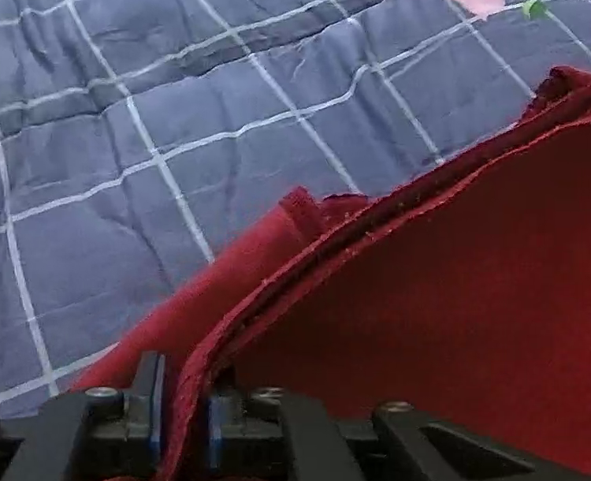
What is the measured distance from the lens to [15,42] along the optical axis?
26.8cm

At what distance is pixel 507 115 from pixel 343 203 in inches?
4.63

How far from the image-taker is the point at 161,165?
0.237 metres

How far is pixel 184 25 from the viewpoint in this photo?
292 mm

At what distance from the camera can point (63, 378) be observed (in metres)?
0.180

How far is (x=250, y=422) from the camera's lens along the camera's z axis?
0.108 meters

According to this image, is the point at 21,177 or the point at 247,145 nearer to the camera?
the point at 21,177

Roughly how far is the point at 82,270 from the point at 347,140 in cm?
12.9

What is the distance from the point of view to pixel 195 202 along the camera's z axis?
0.748 feet

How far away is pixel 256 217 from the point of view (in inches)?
8.97

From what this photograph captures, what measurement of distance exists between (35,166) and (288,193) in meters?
0.107

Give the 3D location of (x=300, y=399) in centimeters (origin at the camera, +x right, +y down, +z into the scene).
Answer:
(0.2, 2.9, 10.6)

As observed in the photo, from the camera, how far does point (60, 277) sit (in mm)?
201

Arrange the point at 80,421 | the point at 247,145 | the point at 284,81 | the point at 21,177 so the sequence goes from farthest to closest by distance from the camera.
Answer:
1. the point at 284,81
2. the point at 247,145
3. the point at 21,177
4. the point at 80,421

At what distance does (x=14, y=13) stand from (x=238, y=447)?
28.3 centimetres

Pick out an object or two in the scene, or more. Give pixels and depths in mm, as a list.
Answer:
- dark red garment [530, 309]: 201 mm
- navy quilt [97, 33]: 281 mm

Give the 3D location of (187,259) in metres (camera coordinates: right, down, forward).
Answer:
(-0.039, 0.007, 0.213)

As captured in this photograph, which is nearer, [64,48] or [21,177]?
[21,177]
